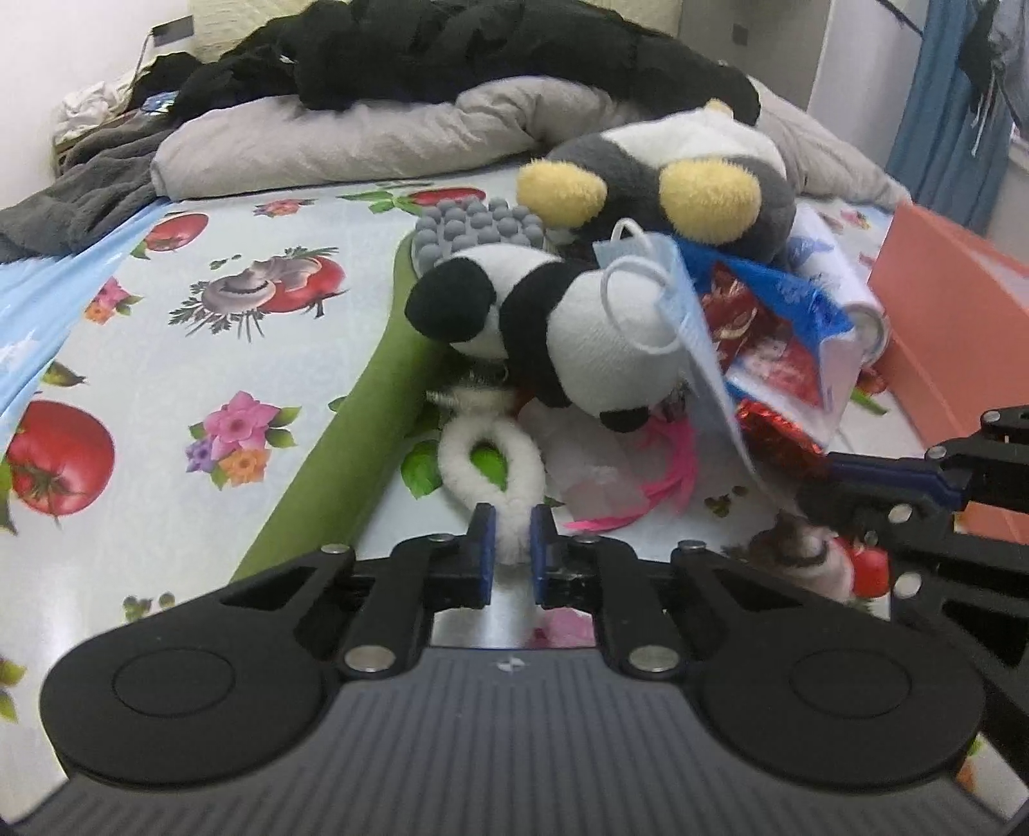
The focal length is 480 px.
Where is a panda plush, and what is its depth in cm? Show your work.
Location: (530, 308)
Opposite edges: (422, 276), (679, 371)
Size in pixels = √((679 − 422)² + (371 − 276)²) = 274 px
Real size ≈ 10.2 cm
Distance from the camera = focal length × real size ÷ size in pixels = 480 × 10.2 ÷ 274 = 17.9 cm
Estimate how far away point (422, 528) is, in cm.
18.0
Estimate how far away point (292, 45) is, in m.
0.40
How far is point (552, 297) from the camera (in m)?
0.18
